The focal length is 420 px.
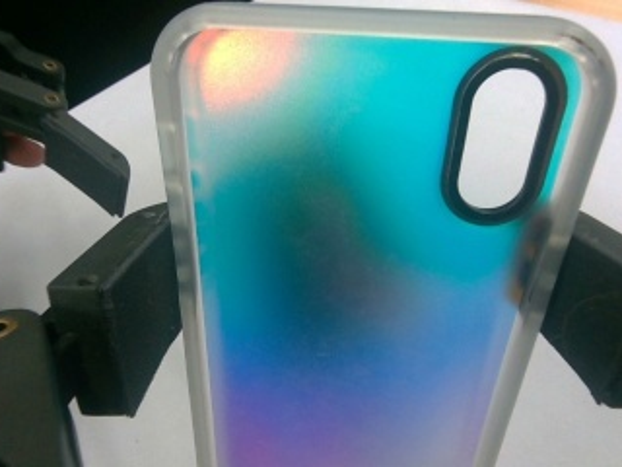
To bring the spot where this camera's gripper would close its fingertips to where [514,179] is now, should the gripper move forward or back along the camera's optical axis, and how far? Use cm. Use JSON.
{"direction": "forward", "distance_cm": 14.0}

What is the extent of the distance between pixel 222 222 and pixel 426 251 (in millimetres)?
41

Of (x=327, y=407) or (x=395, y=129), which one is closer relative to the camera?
(x=395, y=129)

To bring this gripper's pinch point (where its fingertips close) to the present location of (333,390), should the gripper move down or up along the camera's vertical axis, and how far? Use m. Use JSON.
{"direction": "down", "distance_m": 0.029}

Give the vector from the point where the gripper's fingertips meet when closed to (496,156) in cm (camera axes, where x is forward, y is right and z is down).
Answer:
(15.4, 10.7, -5.5)

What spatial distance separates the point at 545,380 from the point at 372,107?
165 millimetres

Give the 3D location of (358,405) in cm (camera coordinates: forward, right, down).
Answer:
(9.7, 1.1, 4.0)

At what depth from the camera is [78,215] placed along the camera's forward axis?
0.34 metres

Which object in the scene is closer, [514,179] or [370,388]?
[370,388]

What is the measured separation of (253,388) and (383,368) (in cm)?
3.0

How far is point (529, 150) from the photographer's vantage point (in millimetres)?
263

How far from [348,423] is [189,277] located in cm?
5.1

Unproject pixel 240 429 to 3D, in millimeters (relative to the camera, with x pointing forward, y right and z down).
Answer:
(101, -17, 47)

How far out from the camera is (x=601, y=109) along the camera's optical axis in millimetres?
71

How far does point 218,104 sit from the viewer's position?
7.6 cm

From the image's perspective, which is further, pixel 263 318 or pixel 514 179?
pixel 514 179

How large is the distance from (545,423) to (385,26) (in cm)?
17.4

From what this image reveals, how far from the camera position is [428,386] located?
0.307 feet

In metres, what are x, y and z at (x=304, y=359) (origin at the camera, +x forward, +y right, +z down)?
(0.094, -0.001, 0.028)

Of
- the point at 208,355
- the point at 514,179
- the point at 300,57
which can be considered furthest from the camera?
the point at 514,179

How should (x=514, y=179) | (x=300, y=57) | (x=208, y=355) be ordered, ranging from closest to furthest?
(x=300, y=57), (x=208, y=355), (x=514, y=179)

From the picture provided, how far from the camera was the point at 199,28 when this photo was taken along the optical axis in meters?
0.07

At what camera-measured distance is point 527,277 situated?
0.08 metres

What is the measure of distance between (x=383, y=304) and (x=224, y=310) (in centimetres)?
3.4

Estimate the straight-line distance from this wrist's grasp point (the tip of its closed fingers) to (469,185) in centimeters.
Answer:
17.3

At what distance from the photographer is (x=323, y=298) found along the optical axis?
0.291ft

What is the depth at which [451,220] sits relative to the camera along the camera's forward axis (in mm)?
81
